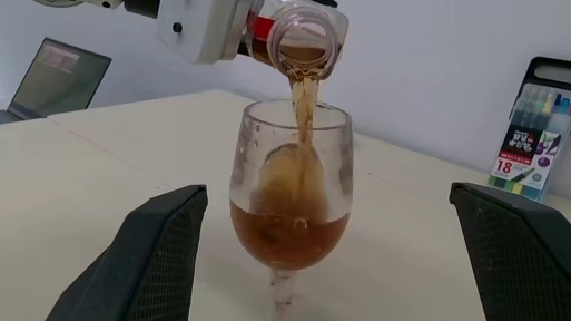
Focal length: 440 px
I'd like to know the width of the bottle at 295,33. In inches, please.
Roughly 2.1 inches.
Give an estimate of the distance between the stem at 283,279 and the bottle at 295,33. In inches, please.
Roughly 5.5 inches.
